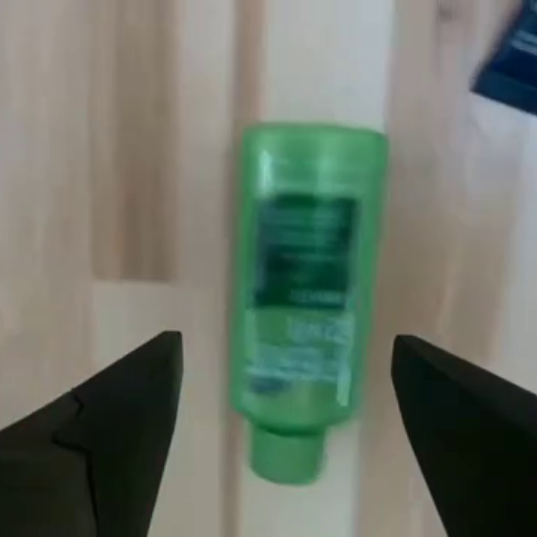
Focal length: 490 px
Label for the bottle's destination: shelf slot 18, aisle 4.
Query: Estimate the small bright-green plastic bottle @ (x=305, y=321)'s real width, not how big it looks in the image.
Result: The breadth of the small bright-green plastic bottle @ (x=305, y=321) is about 3.5 centimeters.
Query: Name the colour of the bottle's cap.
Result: Green
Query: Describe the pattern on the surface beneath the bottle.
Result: It has a wood-grain pattern of light and darker strips.
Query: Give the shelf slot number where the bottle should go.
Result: Slot 18
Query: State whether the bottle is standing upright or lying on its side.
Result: The bottle is lying on its side.
